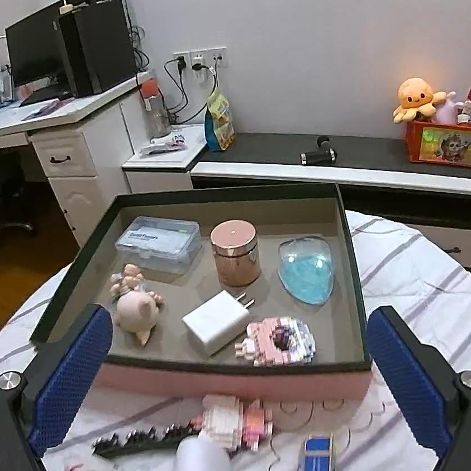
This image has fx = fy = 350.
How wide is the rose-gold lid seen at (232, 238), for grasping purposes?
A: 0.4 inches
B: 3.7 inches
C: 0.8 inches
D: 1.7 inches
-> D
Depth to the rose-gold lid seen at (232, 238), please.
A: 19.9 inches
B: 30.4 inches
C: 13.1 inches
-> C
